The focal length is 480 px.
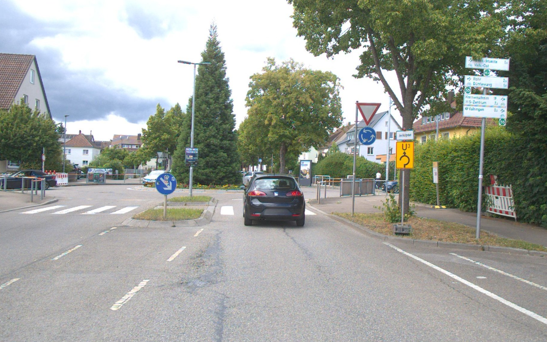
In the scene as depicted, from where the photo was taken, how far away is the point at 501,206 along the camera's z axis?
15685 millimetres

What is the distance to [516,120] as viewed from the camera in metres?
12.8

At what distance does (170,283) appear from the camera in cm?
667

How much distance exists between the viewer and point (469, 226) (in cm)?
1266

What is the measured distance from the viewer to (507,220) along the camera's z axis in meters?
14.5

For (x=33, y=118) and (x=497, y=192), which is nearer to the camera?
(x=497, y=192)

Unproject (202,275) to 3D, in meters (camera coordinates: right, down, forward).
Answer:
(-1.06, 1.48, 7.22)

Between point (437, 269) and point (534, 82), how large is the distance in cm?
697

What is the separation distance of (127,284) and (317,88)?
2139 inches

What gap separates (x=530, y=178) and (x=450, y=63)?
3750 millimetres

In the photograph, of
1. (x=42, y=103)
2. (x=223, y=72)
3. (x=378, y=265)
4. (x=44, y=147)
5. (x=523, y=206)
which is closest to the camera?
(x=378, y=265)

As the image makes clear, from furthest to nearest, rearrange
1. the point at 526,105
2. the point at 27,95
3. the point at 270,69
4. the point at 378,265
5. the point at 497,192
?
the point at 270,69, the point at 27,95, the point at 497,192, the point at 526,105, the point at 378,265

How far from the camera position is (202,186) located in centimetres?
3483

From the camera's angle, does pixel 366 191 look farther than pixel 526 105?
Yes

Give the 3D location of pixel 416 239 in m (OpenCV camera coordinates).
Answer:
(3.12, 1.43, 10.57)

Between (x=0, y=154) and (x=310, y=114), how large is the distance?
125ft

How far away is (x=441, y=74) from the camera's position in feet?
44.9

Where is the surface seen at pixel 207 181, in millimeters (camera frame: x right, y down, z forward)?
(-4914, 743, 36011)

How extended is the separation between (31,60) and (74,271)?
51188mm

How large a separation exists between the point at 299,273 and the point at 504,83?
7027mm

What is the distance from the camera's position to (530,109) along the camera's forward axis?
11.4 metres

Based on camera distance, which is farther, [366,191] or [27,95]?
[27,95]

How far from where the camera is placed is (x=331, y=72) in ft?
209
